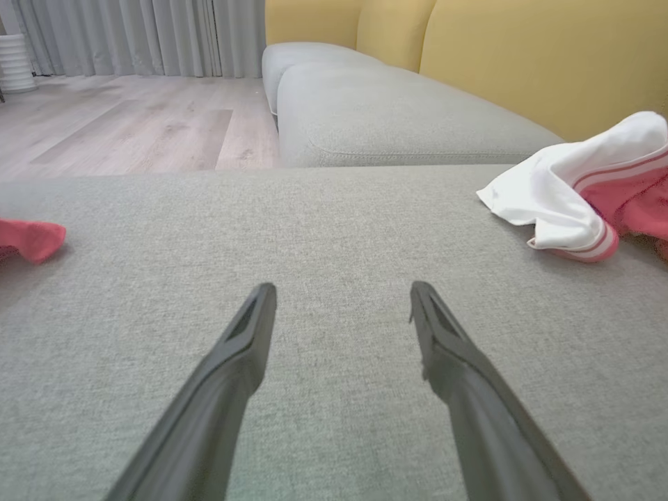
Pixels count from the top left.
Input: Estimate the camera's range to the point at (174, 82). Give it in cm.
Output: ~284.6 centimeters
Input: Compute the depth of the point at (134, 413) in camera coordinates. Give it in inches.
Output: ~5.2 inches
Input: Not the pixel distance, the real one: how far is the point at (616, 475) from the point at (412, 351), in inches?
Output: ~3.6 inches
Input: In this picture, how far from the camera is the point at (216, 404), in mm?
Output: ~66 millimeters
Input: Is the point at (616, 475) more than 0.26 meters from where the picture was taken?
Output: No
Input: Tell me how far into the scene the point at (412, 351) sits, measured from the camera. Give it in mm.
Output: ~161 millimeters
